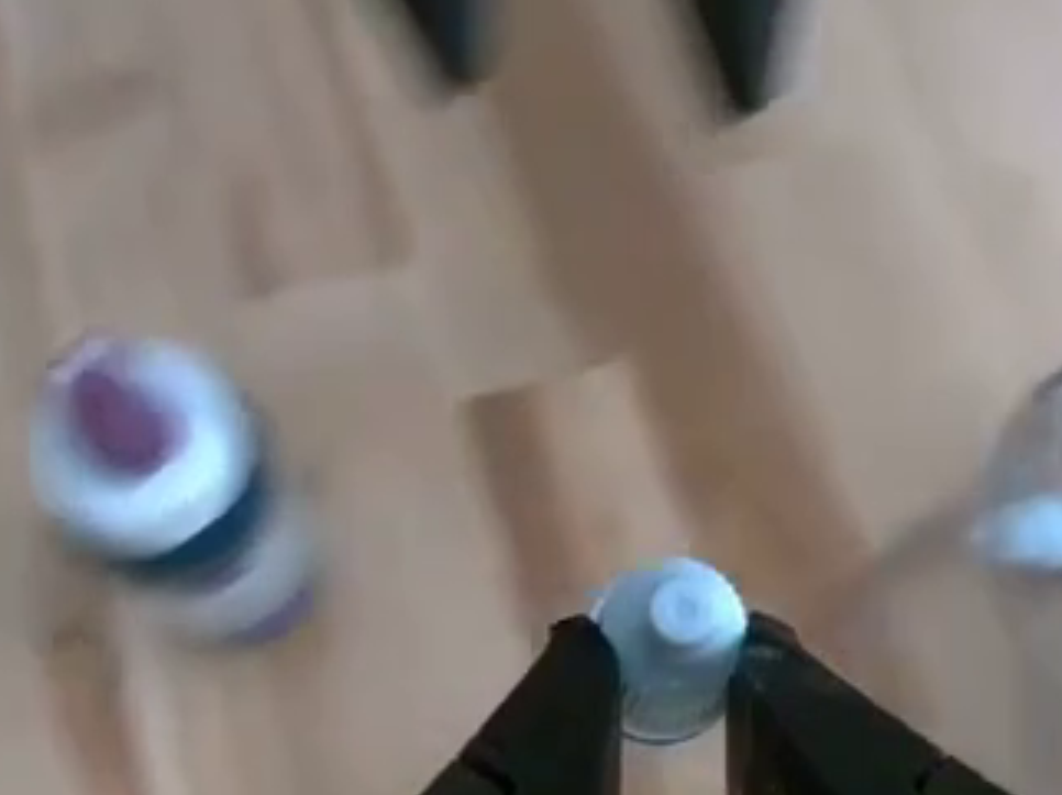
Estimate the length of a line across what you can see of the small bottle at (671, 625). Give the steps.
Physical span: about 1.6 cm
Opposite edges: (655, 567), (702, 729)
Span in the image = sqrt((702 - 655)^2 + (729 - 567)^2) = 169 px
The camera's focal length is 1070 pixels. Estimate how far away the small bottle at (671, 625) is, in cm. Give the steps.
Depth = focal length * physical span / span in the image = 1070 * 1.6 / 169 = 10.1 cm
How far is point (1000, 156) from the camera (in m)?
0.307
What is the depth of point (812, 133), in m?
0.301
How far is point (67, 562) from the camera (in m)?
0.240
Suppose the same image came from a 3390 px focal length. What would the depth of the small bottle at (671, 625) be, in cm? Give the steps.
Depth = focal length * physical span / span in the image = 3390 * 1.6 / 169 = 32.1 cm
